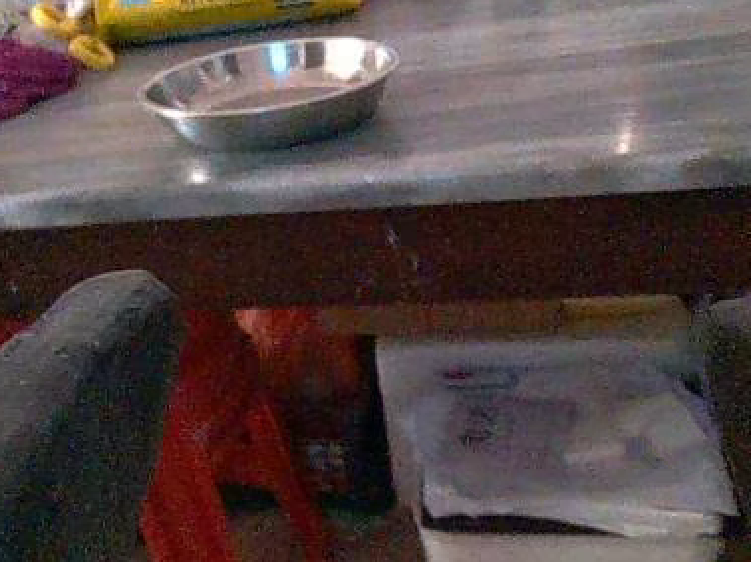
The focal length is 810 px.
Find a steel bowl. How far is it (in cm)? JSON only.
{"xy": [269, 88], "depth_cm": 52.0}
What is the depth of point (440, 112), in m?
0.461
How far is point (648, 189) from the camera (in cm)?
37.1
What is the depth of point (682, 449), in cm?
81.6
